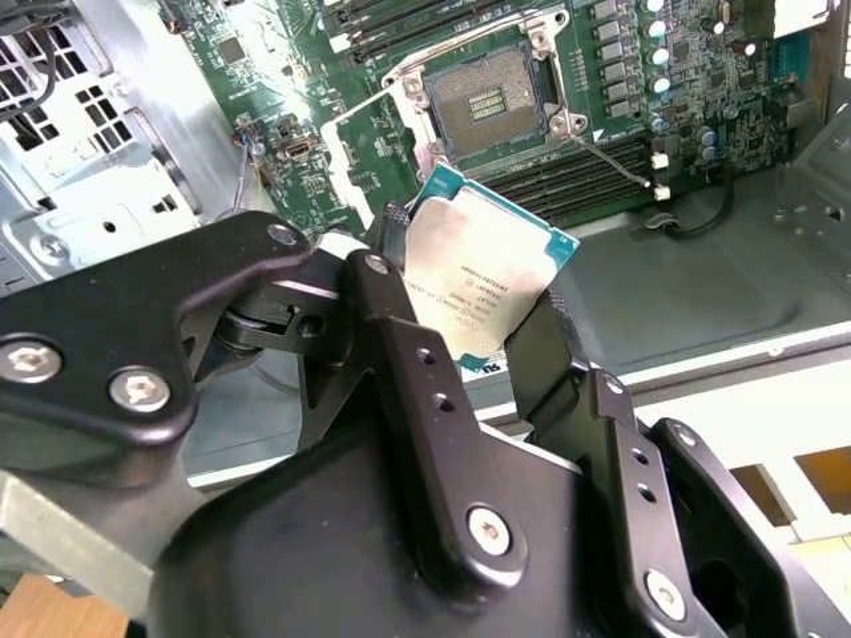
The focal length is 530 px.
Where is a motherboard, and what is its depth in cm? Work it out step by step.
Position in the image: (589, 109)
Edges: (228, 118), (793, 118)
Apparent size = 793 - 228 = 565 px
True size ≈ 30.7 cm
Depth = focal length * true size / apparent size = 530 * 30.7 / 565 = 28.8 cm
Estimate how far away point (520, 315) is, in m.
0.155
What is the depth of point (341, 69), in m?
0.286
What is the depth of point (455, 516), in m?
0.062
